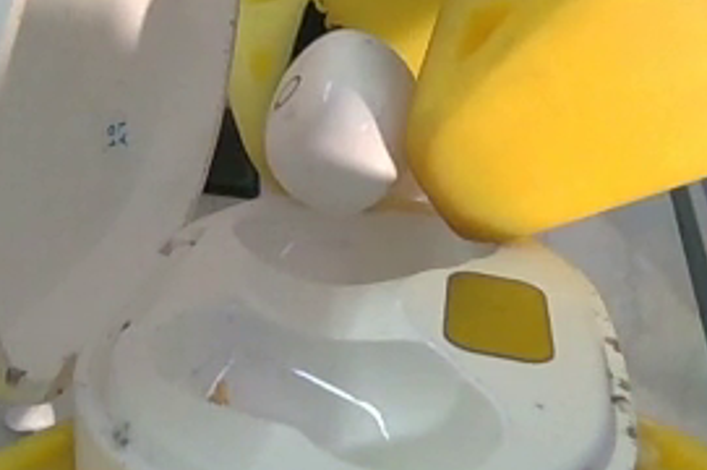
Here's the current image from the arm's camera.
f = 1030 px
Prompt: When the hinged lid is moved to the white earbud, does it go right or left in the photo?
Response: Right.

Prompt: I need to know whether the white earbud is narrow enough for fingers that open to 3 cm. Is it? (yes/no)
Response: Yes.

